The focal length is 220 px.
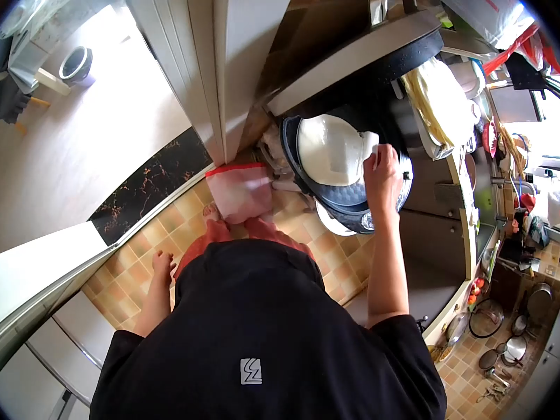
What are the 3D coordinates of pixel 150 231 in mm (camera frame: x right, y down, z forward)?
(-790, 132, 1148)

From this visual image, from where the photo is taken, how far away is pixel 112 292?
1.10 meters

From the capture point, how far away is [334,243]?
4.970 feet

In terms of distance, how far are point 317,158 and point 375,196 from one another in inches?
6.37

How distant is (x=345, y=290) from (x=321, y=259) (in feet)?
1.27

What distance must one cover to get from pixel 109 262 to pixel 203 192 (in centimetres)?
82.2

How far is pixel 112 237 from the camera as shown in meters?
1.07

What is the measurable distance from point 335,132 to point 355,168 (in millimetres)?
105

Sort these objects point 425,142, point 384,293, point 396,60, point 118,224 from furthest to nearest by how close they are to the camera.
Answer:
1. point 118,224
2. point 425,142
3. point 384,293
4. point 396,60

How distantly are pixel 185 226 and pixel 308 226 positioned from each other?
77.9 cm

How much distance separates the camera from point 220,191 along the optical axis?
1.16 metres

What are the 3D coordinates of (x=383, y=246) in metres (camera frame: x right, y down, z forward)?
(0.192, 0.066, 0.360)

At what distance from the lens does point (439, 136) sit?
380 millimetres

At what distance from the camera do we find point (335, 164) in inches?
19.55

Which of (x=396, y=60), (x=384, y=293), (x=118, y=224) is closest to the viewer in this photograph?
(x=396, y=60)

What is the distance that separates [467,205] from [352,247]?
2.995 ft

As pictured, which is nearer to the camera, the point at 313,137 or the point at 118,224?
the point at 313,137

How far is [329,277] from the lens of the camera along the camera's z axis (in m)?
1.51

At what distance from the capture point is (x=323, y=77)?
0.604 ft

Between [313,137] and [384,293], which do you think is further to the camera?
[313,137]

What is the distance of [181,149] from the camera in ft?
3.93

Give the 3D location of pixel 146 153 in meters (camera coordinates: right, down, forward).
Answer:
(-0.803, -0.353, 1.097)
